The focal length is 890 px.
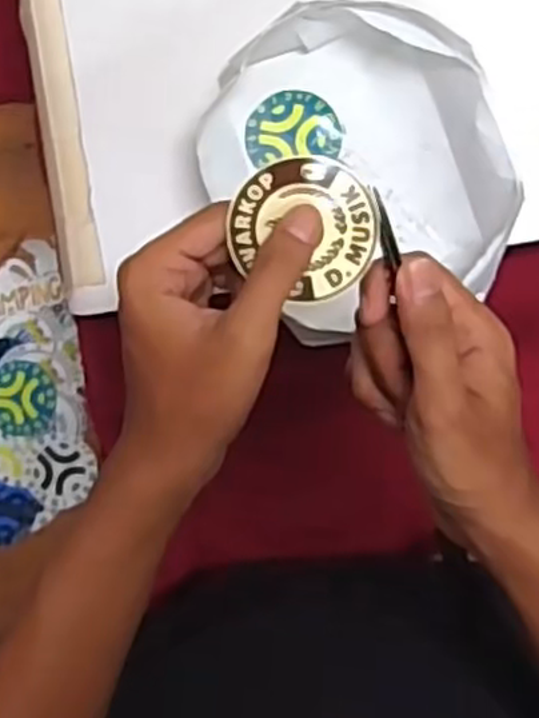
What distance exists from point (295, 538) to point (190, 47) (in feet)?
1.29

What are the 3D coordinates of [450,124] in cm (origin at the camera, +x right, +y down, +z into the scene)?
(10.5, -13.6, 50.9)

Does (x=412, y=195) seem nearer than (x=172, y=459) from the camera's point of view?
No

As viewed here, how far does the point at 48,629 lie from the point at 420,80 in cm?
35.6

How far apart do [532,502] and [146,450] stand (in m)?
0.17

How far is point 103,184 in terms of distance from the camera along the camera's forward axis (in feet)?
1.78

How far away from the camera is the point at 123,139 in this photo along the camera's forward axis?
54.2 cm

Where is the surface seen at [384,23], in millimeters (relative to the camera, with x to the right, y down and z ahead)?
(65, -187, 479)

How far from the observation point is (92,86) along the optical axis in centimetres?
53.9

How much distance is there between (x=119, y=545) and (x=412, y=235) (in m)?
0.26

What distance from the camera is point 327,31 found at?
506 millimetres

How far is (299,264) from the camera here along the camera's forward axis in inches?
15.09

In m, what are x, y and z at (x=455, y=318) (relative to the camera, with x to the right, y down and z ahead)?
(0.082, -0.019, 0.403)

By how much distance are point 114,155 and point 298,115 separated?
11.8cm

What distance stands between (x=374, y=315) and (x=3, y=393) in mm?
400

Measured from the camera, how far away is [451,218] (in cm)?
53.3

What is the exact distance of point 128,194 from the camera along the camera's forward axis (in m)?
0.55

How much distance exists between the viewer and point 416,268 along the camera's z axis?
1.269ft

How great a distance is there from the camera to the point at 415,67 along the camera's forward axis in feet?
1.71

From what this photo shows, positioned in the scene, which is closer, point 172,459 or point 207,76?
point 172,459
